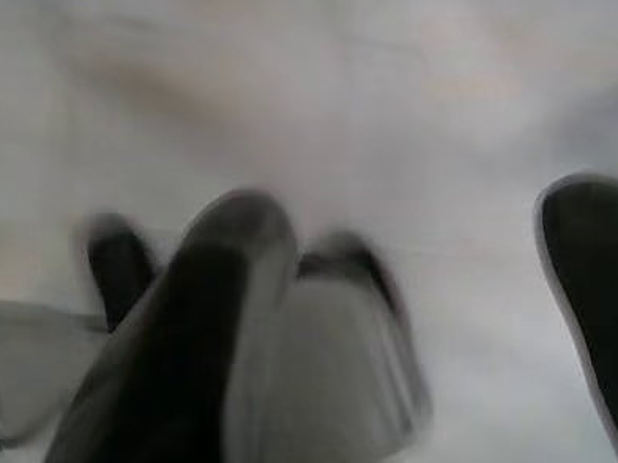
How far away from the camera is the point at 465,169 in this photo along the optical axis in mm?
580

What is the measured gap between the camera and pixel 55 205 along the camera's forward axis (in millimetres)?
671

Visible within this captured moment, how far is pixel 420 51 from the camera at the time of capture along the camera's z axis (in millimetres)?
561

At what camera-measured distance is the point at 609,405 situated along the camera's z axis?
8.7 centimetres

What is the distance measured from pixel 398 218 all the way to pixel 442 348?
13.5 cm

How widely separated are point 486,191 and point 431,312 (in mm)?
127

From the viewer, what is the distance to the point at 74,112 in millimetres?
646

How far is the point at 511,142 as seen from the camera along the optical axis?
57.0 cm

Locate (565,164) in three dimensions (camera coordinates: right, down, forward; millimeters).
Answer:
(233, -61, 570)

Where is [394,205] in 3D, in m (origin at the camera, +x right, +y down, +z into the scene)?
(0.080, -0.025, 0.594)

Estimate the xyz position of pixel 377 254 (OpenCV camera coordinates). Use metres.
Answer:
(0.065, 0.021, 0.608)

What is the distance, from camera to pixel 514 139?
1.867 feet

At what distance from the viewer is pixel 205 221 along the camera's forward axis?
0.345 ft

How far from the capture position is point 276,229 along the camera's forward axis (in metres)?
0.113

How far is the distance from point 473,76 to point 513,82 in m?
0.036

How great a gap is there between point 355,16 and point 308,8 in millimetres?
44

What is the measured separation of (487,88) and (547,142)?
0.073 meters

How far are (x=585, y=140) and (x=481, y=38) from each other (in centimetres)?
13.2
